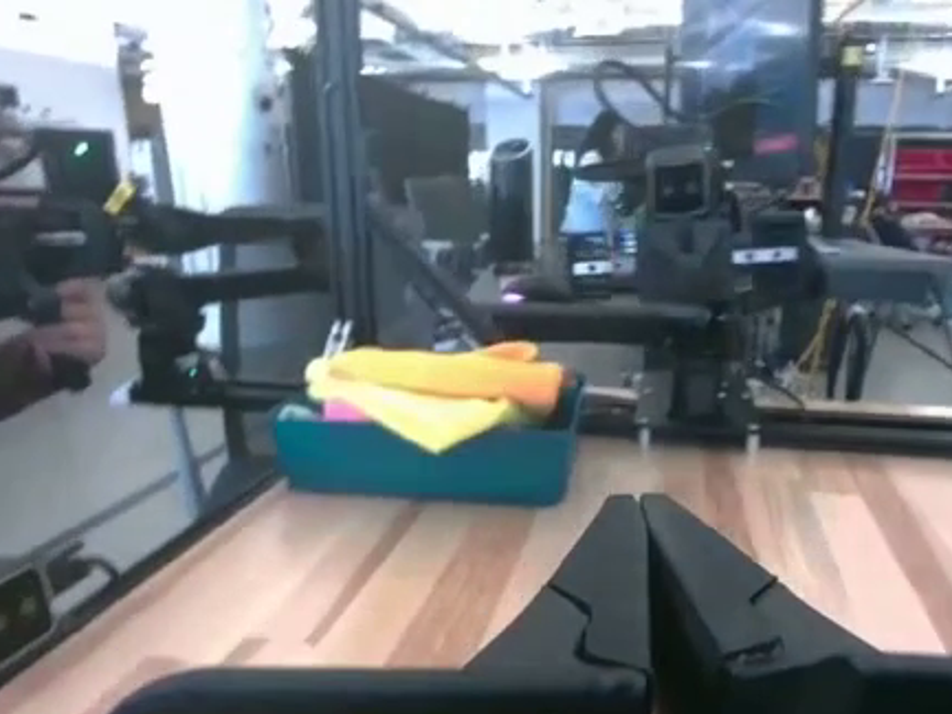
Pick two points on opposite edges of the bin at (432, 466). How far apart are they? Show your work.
Physical span ~ 24.7 cm
Edges: (278, 463), (576, 446)
Span in the image = sqrt((576 - 278)**2 + (463 - 446)**2) = 298 px
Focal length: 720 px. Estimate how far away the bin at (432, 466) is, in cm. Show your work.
Distance = focal length * physical span / span in the image = 720 * 24.7 / 298 = 59.7 cm
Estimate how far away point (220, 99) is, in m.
3.502
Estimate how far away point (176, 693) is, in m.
0.035
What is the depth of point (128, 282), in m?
0.775
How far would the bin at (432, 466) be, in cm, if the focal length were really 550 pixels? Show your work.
Distance = focal length * physical span / span in the image = 550 * 24.7 / 298 = 45.6 cm
